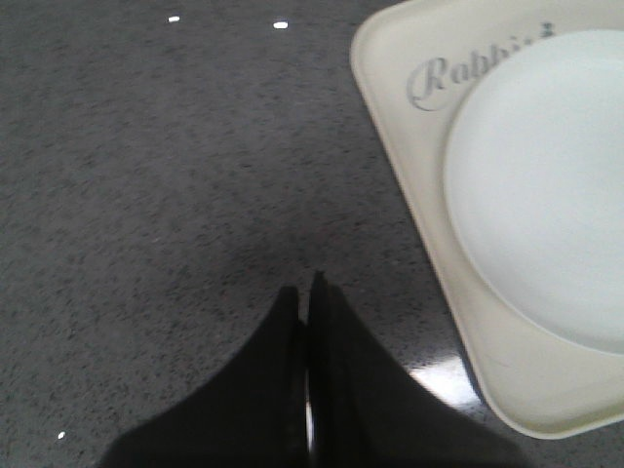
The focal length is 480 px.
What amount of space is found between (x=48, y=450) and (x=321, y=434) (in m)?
0.282

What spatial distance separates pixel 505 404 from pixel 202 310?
0.609ft

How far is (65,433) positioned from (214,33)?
27.7 cm

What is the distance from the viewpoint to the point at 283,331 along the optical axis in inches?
3.79

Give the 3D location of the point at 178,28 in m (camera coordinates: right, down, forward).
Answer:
(-0.095, -0.130, 0.342)

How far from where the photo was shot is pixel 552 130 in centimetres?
29.8

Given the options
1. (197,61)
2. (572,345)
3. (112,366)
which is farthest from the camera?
(197,61)

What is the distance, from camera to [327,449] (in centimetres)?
8.1

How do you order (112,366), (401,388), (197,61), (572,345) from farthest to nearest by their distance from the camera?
(197,61) > (112,366) > (572,345) > (401,388)

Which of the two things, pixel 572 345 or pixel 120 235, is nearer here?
pixel 572 345

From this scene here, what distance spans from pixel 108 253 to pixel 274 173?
12.0cm

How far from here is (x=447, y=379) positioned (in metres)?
0.280

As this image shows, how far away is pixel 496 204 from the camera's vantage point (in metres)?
0.294

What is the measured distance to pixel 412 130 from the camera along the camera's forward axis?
12.18 inches

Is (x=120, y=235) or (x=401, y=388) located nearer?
(x=401, y=388)

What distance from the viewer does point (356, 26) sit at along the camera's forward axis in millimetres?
329

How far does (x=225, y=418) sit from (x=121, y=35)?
13.54 inches

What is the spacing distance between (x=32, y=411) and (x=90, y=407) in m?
0.037

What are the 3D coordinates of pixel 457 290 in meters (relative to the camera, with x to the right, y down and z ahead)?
(0.086, 0.046, 0.285)

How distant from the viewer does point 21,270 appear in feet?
1.040

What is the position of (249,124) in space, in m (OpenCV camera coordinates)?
(-0.043, -0.060, 0.323)

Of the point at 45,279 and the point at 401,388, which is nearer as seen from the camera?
the point at 401,388

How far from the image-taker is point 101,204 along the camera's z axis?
32.1cm
